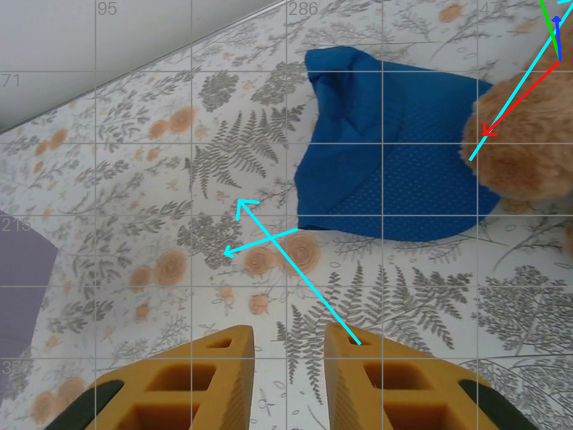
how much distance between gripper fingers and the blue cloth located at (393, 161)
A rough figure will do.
20 centimeters
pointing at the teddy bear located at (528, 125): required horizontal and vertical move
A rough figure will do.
right: 11 centimeters and up: 4 centimeters
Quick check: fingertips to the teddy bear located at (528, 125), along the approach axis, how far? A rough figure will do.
10 centimeters
